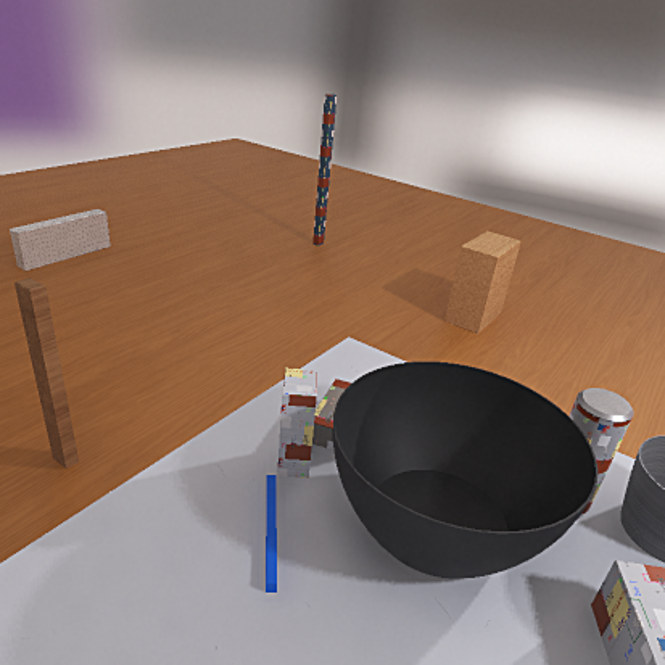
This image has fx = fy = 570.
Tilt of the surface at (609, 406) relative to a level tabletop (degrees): 1°
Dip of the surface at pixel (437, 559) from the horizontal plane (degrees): 69°
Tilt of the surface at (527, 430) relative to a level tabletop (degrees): 73°
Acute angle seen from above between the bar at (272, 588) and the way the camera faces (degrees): 8°
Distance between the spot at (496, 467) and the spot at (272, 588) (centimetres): 27.5 cm
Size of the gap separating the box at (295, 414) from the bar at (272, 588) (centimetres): 1.0 cm
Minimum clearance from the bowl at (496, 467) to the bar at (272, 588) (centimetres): 7.4 cm
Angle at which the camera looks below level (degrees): 29°
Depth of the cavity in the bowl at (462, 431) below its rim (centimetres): 11.4 cm
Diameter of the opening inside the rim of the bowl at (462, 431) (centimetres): 23.4 cm
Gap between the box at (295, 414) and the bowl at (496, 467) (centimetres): 2.4 cm
